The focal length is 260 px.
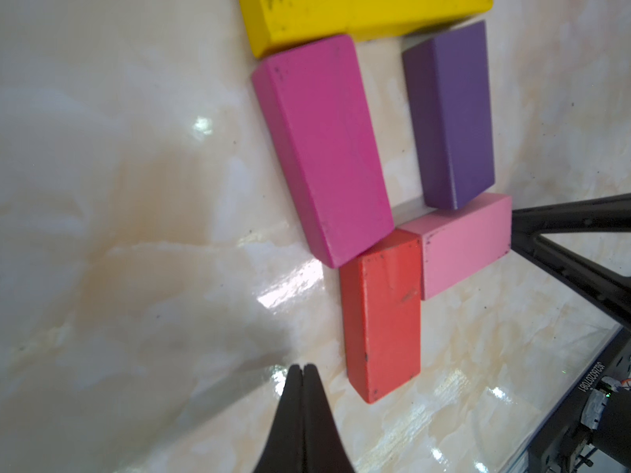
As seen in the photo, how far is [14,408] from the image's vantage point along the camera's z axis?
0.212 feet

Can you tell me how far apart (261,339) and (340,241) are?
0.045 m

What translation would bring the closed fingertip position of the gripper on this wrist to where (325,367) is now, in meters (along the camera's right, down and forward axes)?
(0.008, 0.003, 0.017)

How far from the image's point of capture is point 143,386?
79 millimetres

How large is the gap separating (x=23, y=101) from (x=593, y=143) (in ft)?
0.958

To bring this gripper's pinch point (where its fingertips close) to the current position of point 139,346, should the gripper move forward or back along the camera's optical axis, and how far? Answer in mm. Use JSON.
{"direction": "back", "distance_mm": 20}

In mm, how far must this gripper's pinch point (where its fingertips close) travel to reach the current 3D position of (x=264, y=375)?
15

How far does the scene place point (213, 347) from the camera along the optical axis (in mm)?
87

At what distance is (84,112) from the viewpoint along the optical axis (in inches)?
2.36

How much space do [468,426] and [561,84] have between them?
0.208 m

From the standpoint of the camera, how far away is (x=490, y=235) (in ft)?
0.409

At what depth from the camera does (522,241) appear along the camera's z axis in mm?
143

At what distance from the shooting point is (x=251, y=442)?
10.3 centimetres

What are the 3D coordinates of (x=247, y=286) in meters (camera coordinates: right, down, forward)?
(-0.023, 0.016, 0.089)

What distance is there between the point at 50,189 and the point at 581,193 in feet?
0.942

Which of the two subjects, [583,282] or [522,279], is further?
[522,279]

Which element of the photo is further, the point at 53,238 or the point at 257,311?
the point at 257,311

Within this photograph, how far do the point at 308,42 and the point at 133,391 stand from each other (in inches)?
4.23

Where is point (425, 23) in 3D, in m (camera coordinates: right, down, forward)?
(0.036, -0.066, 0.088)

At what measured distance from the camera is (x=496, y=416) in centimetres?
20.4

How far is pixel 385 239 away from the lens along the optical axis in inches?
4.01

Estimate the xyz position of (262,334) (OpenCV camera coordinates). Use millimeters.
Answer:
(-19, 33, 95)

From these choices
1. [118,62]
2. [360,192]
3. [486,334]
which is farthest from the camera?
[486,334]

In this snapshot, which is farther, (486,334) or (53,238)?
(486,334)

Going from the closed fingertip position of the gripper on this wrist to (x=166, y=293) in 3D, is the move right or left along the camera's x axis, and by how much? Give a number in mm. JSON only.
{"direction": "left", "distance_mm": 40}

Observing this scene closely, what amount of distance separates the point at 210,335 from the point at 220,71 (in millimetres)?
75

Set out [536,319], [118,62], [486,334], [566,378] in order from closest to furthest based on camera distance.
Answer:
[118,62], [486,334], [536,319], [566,378]
